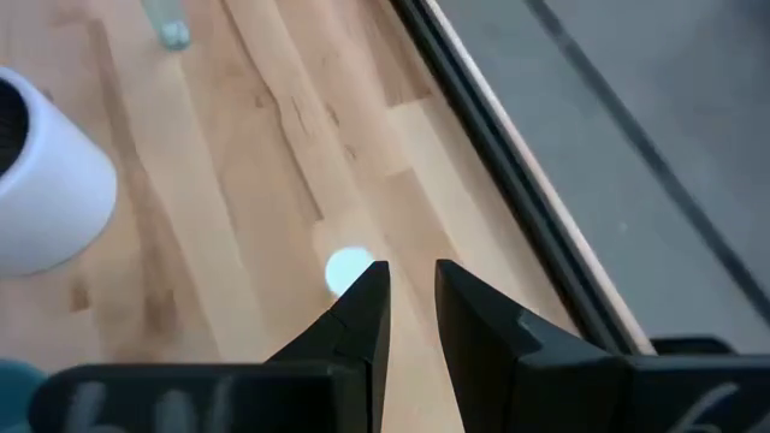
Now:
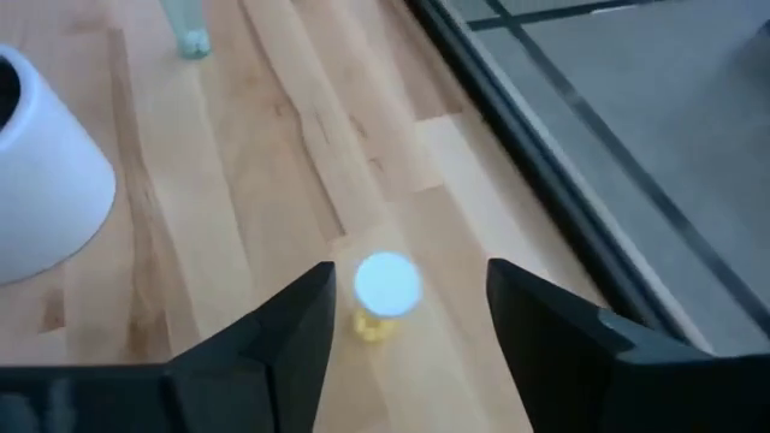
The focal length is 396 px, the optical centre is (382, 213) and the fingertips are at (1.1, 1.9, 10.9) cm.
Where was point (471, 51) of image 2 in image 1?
[440, 37]
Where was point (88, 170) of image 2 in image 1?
[91, 173]
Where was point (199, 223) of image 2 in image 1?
[194, 212]
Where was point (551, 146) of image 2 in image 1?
[507, 127]
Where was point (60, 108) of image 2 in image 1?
[65, 123]
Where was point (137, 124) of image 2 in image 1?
[129, 119]
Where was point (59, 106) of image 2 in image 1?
[64, 121]
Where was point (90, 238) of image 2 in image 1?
[101, 230]
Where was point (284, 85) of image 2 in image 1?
[263, 76]
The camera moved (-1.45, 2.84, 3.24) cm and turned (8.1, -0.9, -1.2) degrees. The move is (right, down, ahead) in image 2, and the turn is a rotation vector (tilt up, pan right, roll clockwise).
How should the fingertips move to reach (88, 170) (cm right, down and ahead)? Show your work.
Same point in image 1: (91, 173)
Lens distortion: small
With the camera's turn undone = (91, 173) rotated by (-8.1, 0.9, 1.2) degrees = (102, 223)
Shift in y = 223 - 170 = 53 px
Pixels from centre = 223 - 213 = 10 px
Depth = (focal length · move down - pixels from centre · move ahead) / shift = (396 · 2.84 - 10 · 3.24) / 53 = (1124.64 - 32.4) / 53 = 1092.24 / 53 = 20.6 cm
Right of the camera ≈ -15.5 cm
Down from the camera ≈ -2.3 cm
From the fingertips = (right, down, depth) - fingertips = (-15.5, -2.3, 20.6) - (1.1, 1.9, 10.9) = (-16.6, -4.2, 9.7) cm
Is that point where the fingertips would close? no
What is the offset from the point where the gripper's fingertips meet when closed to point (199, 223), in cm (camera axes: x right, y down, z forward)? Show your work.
Same point in image 1: (194, 212)
Lens distortion: small
With the camera's turn undone = (194, 212) rotated by (-8.1, 0.9, 1.2) degrees = (199, 264)
Shift in y = 264 - 223 = 41 px
Pixels from centre = 264 - 213 = 51 px
Depth = (focal length · move down - pixels from centre · move ahead) / shift = (396 · 2.84 - 51 · 3.24) / 41 = (1124.64 - 165.24) / 41 = 959.4 / 41 = 23.4 cm
Right of the camera = (x - centre x) · depth / focal length = (199 - 382) · 23.4 / 396 = -10.8 cm
Down from the camera = (y - centre y) · depth / focal length = (223 - 213) · 23.4 / 396 = 0.6 cm
From the fingertips = (right, down, depth) - fingertips = (-10.8, 0.6, 23.4) - (1.1, 1.9, 10.9) = (-11.9, -1.3, 12.5) cm
Is that point where the fingertips would close? no
